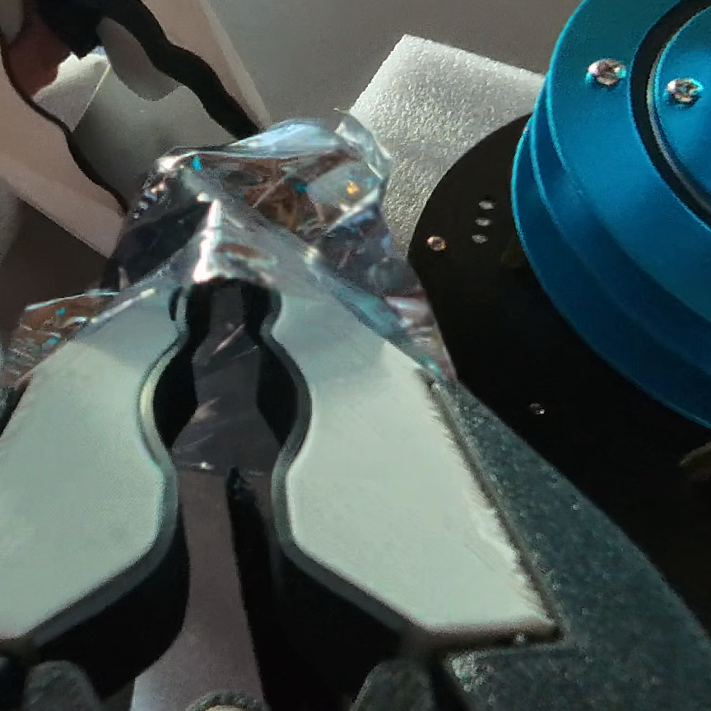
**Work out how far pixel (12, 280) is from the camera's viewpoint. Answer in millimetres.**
209 millimetres.

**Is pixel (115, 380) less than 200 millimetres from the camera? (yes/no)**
Yes

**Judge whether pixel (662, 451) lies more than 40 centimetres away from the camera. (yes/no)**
No

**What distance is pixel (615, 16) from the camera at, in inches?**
It's roughly 6.0 inches from the lens.

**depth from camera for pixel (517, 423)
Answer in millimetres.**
Close to 187 millimetres.

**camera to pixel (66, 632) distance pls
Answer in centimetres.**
Looks like 6.1 centimetres.

